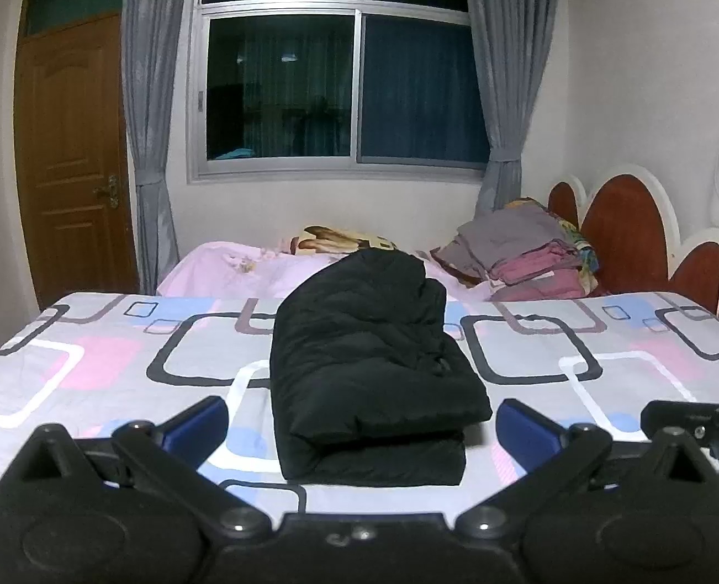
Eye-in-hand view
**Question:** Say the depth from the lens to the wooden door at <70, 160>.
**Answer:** 1.7 metres

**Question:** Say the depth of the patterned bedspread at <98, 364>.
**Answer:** 0.6 metres

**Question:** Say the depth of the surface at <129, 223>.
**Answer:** 1.9 metres

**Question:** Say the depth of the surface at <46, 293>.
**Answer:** 2.0 metres

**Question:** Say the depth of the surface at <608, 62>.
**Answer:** 1.5 metres

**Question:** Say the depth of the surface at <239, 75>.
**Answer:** 1.8 metres

